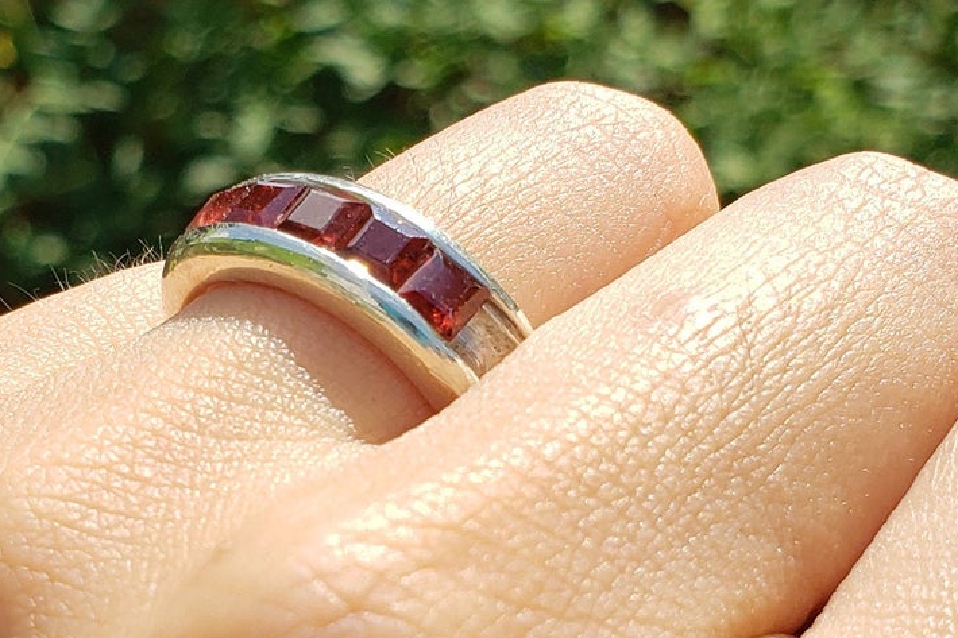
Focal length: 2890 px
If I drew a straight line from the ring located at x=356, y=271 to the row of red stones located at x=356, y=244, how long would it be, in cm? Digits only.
0.2
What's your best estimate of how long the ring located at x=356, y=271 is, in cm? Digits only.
1.9
